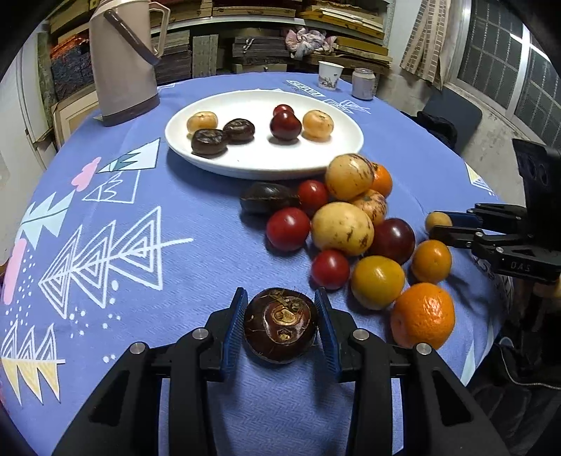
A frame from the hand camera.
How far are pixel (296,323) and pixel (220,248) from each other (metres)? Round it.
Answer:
0.09m
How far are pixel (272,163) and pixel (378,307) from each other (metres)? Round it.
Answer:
0.18m
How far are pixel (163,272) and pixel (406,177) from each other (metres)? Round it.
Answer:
0.31m
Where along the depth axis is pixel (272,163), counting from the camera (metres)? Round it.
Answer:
0.22m
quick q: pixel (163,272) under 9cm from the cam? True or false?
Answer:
False
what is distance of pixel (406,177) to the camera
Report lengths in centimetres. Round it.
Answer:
26cm
